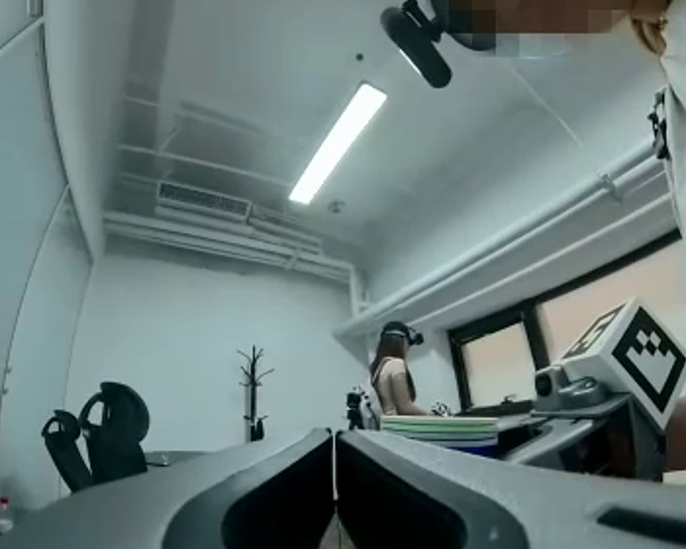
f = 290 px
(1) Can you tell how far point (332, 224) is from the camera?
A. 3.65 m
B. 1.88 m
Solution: A
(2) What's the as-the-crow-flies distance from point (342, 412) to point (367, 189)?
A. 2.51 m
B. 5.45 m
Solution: A
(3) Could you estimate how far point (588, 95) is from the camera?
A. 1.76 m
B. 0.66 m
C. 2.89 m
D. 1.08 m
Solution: A
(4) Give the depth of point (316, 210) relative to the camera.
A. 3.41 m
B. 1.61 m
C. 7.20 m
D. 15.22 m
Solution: A
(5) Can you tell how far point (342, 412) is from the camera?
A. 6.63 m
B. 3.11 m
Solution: B
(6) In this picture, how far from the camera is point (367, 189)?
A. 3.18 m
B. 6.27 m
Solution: A
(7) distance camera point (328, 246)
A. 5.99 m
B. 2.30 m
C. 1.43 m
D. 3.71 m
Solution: D
